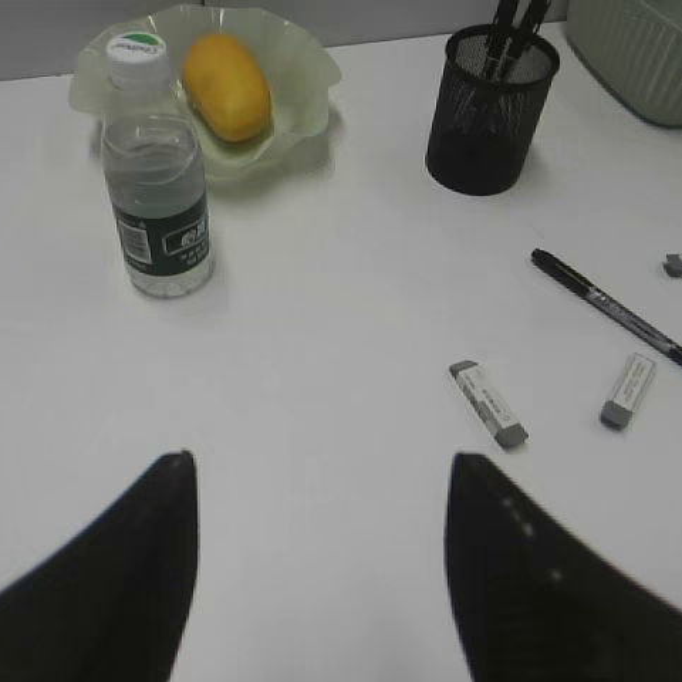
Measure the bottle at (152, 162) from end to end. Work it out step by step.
Actual span ≈ 16.4 cm
Endpoints: (136, 33), (169, 296)
Span in pixels = √((169 - 136)² + (296 - 33)²) = 265 px
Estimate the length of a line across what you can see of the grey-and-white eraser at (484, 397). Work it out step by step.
Actual span ≈ 6.2 cm
Endpoints: (460, 362), (516, 444)
Span in pixels = √((516 - 460)² + (444 - 362)²) = 99 px
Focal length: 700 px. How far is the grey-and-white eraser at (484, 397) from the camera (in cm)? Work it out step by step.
Distance from the camera = focal length × actual span / span in pixels = 700 × 6.2 / 99 = 43.8 cm
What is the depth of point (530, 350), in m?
0.456
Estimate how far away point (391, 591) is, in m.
0.354
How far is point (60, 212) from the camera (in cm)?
52.0
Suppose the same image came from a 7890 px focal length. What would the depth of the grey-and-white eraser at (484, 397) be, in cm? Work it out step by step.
Distance from the camera = focal length × actual span / span in pixels = 7890 × 6.2 / 99 = 494.1 cm
